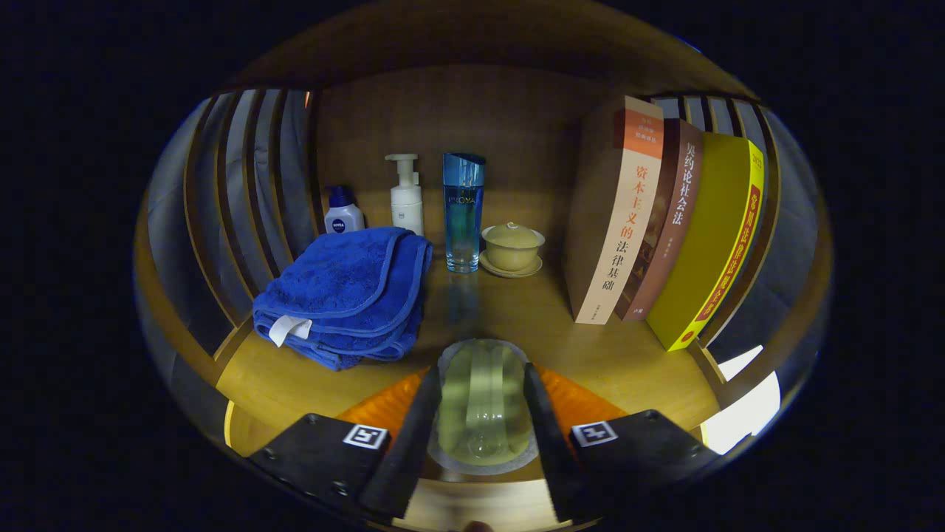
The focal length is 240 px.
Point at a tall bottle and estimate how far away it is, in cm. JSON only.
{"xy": [464, 211], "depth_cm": 32.6}
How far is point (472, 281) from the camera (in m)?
0.36
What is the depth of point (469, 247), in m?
0.36
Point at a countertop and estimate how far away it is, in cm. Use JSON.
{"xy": [531, 317], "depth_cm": 29.2}
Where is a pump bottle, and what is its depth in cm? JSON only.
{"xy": [406, 195], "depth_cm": 33.1}
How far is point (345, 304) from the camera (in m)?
0.20
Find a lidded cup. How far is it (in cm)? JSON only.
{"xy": [511, 247], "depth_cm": 32.9}
